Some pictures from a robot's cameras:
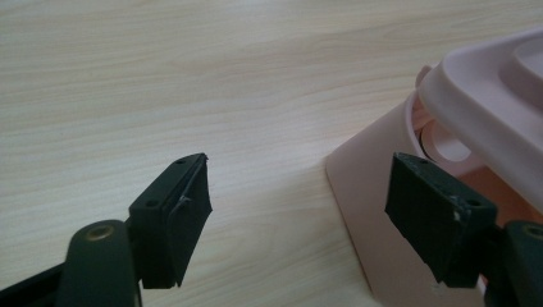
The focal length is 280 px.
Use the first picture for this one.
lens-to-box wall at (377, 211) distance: 0.204 m
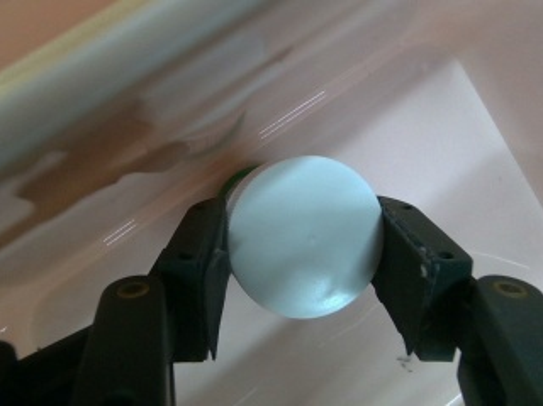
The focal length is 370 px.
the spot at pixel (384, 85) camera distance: 0.150 m
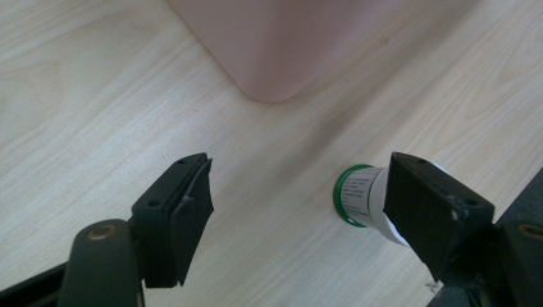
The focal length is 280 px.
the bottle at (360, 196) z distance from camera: 0.147 m
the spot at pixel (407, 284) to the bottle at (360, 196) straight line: 0.086 m
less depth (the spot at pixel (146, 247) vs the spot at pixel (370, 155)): The spot at pixel (146, 247)
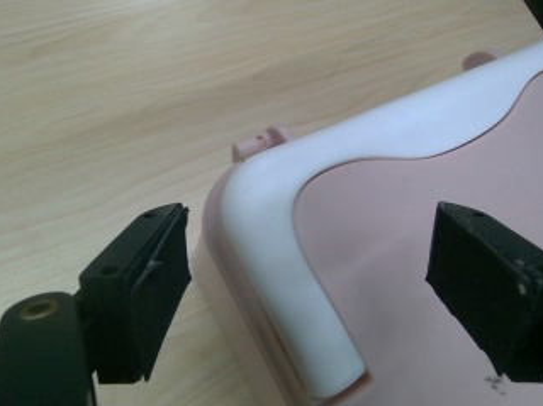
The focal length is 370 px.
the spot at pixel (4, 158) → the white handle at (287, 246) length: 0.225 m
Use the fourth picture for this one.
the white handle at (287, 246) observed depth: 0.116 m
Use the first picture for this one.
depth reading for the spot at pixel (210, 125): 0.248 m
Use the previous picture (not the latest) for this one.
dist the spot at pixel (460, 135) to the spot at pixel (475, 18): 0.092 m
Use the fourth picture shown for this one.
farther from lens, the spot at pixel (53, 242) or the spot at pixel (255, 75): The spot at pixel (255, 75)
